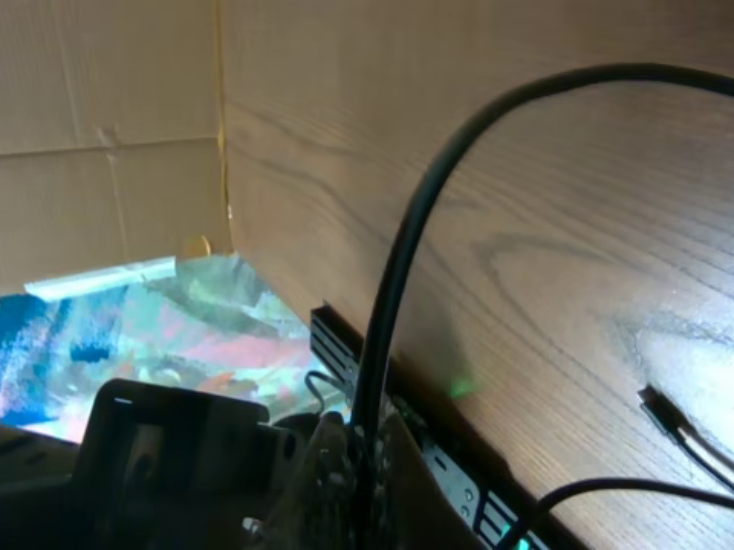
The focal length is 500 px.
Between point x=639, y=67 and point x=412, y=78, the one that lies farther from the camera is point x=412, y=78.
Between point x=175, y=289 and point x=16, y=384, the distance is 11.6 inches.
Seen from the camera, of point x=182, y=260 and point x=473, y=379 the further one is point x=182, y=260.
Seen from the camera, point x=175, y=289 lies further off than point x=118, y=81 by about 8.7 inches.
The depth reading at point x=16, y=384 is 31.1 inches.
